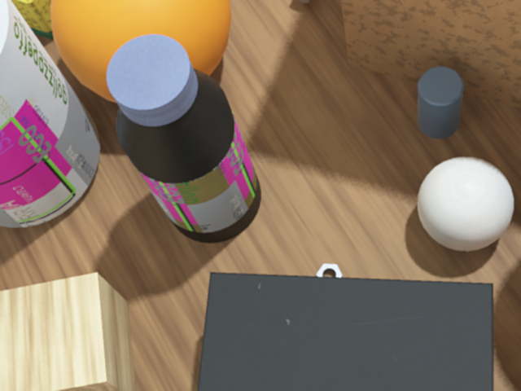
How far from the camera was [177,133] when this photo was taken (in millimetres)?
341

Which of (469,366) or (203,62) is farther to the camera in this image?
(203,62)

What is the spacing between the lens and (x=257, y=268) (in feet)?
1.383

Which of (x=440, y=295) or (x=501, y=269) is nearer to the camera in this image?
(x=440, y=295)

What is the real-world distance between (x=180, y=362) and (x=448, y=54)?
0.179 metres

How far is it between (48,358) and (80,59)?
0.130m

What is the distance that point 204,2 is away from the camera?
40.8cm

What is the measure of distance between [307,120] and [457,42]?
82 mm

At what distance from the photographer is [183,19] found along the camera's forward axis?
0.402m

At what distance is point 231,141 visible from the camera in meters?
0.366

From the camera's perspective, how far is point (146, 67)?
1.080 ft

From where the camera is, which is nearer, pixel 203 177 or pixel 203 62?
pixel 203 177

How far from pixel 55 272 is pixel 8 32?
13.0 centimetres

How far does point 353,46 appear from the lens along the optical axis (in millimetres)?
435

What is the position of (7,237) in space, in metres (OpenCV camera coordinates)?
(-0.120, 0.020, 0.446)

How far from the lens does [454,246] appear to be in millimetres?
391

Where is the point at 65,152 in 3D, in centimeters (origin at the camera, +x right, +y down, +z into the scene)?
(-8.6, -1.9, 41.2)
